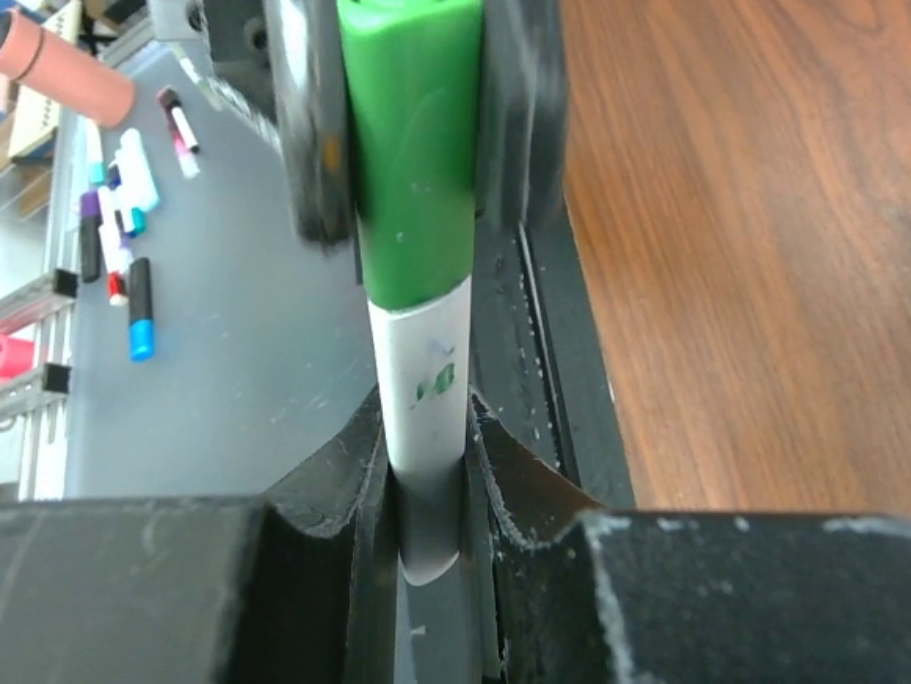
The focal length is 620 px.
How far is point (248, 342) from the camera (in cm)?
50.7
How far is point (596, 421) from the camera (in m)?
0.351
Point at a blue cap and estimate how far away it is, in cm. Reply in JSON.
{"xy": [143, 330], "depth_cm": 56.8}
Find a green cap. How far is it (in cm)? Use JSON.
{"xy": [411, 24], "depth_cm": 5.0}
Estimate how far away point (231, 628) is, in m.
0.032
